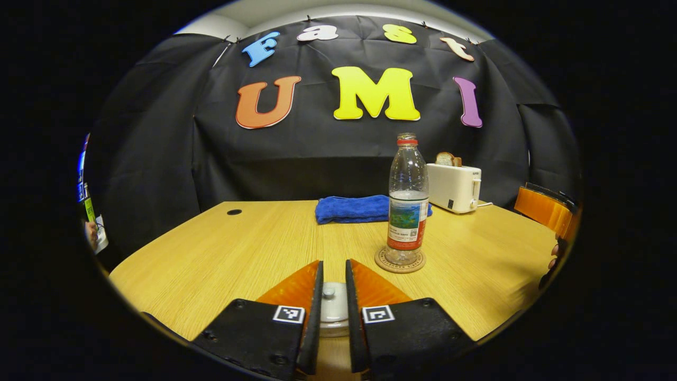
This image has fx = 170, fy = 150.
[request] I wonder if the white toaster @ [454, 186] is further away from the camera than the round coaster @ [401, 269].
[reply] yes
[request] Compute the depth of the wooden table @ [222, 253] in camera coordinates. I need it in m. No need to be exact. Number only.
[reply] 0.25
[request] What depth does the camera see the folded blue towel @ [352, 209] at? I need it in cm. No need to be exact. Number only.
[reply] 44
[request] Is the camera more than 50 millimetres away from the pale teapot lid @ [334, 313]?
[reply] yes
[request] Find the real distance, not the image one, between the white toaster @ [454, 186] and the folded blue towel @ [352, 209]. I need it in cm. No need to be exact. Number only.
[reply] 31
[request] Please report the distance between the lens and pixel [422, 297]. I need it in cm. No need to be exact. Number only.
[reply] 15
